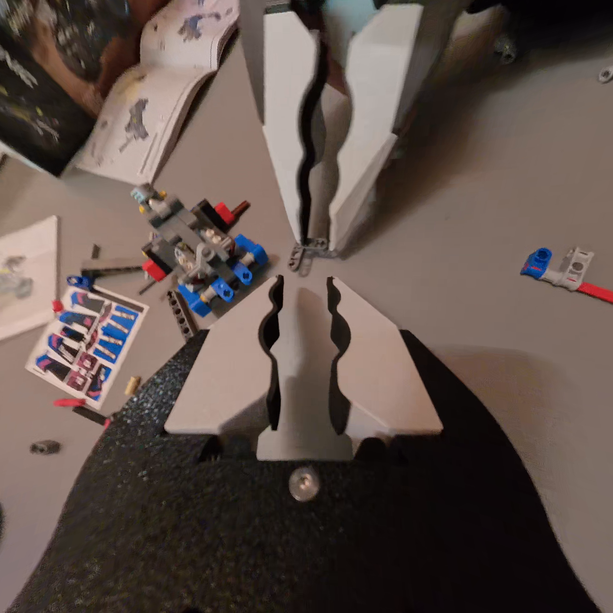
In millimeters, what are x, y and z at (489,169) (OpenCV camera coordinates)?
(118, -89, 166)

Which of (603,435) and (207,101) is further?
(207,101)

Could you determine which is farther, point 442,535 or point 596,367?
point 596,367

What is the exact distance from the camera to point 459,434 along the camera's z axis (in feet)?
0.20

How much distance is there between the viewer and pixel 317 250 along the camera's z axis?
0.17 meters

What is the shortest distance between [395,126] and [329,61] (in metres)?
0.07

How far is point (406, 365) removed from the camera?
0.266ft

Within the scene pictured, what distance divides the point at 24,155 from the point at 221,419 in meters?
0.32

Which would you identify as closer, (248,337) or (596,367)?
(248,337)

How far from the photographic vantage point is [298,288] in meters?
0.17

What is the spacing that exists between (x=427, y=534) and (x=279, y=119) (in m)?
0.16

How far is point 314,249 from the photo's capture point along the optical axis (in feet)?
0.56

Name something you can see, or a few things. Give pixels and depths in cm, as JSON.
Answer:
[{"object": "beam", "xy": [300, 257], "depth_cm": 17.3}, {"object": "open instruction booklet", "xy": [159, 99], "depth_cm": 23.9}, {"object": "dark box", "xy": [33, 83], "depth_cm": 21.1}, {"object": "sticker sheet", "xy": [86, 345], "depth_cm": 19.9}]

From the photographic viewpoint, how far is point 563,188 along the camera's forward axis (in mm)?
153

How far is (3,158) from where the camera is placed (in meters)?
0.29

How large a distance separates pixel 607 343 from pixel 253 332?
0.17 m

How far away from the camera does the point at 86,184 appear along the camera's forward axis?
9.71 inches

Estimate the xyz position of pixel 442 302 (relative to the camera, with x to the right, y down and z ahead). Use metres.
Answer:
(0.080, -0.003, 0.151)
